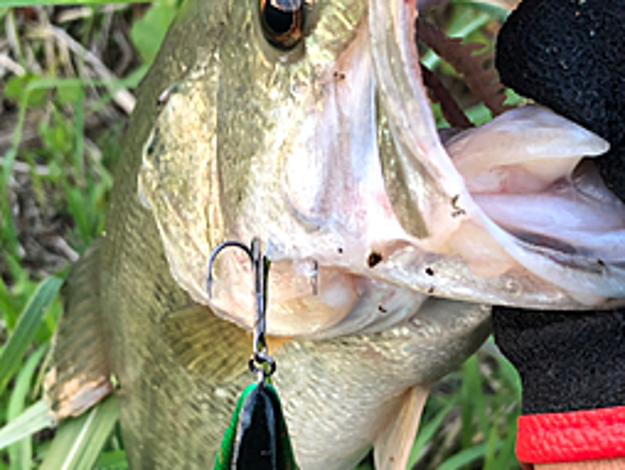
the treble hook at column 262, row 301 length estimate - 0.025 m.
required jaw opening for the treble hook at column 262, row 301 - 0.011 m.
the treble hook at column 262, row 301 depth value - 0.305 m.
